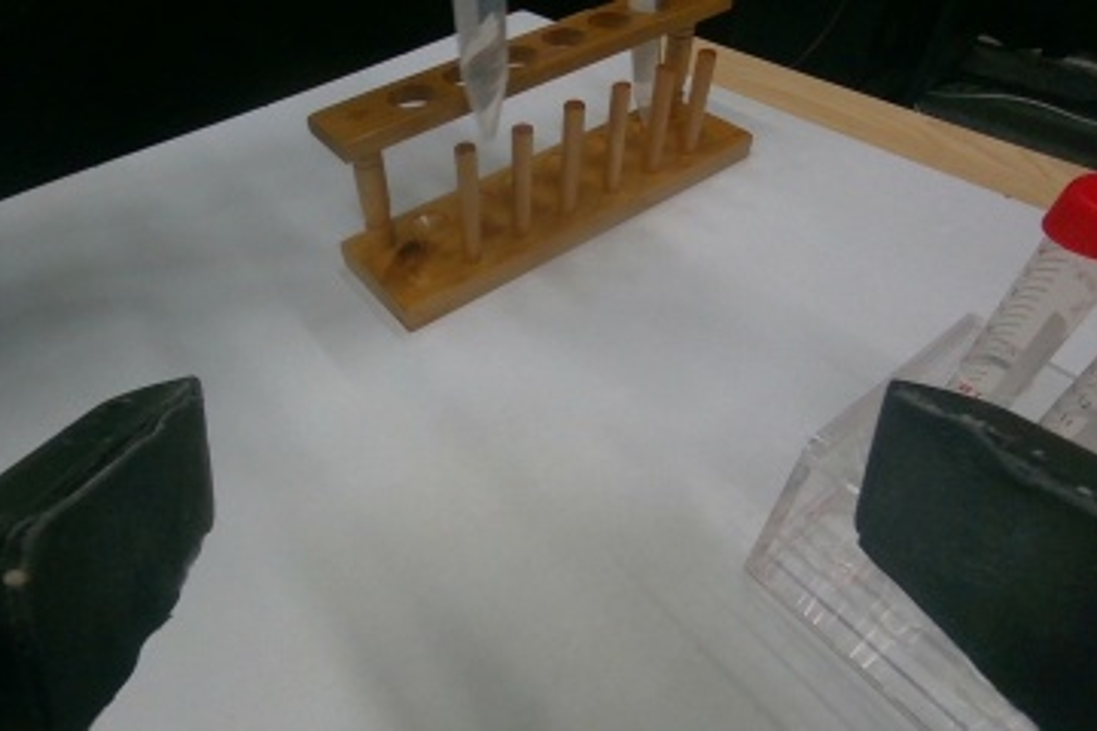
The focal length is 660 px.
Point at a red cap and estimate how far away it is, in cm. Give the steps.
Pixel: (1077, 220)
Edges: (1077, 178), (1077, 251)
Size in the image = 251 - 178 = 73 px
Physical size ≈ 1.7 cm
Depth = focal length × physical size / size in the image = 660 × 1.7 / 73 = 15.4 cm
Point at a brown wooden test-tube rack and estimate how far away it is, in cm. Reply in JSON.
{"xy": [437, 254], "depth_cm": 32.8}
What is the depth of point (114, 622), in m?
0.069
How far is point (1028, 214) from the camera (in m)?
0.337
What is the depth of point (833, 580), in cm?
21.8
